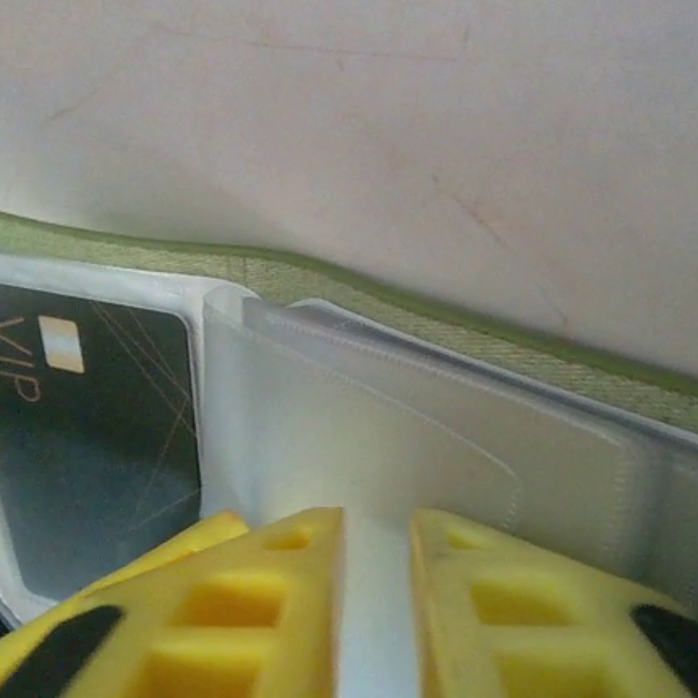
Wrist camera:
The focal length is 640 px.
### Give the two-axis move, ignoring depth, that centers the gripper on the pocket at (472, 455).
It needs 1.3 cm to the right and 1.4 cm up.

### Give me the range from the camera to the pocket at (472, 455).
Around 9.0 cm.

